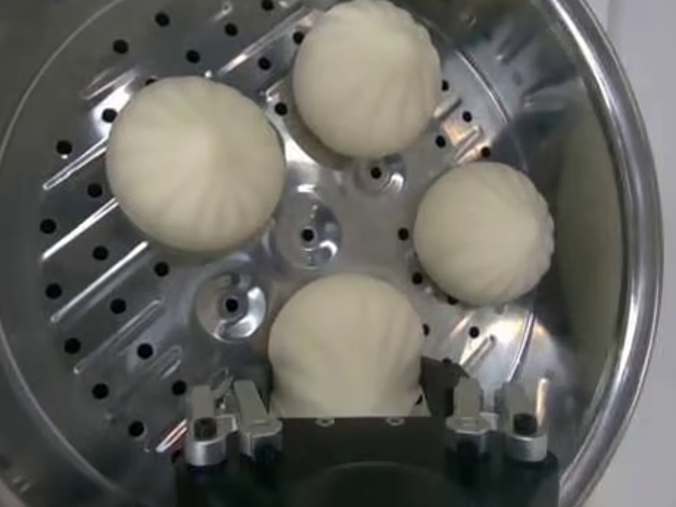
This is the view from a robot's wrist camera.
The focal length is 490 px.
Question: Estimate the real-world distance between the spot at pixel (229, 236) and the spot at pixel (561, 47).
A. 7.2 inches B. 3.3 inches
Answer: A

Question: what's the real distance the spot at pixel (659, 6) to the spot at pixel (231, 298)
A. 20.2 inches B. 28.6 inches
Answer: A

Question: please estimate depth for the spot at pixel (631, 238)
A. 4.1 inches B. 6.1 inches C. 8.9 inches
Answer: C

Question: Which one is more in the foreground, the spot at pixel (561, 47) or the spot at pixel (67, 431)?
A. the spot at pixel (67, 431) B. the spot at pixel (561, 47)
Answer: A

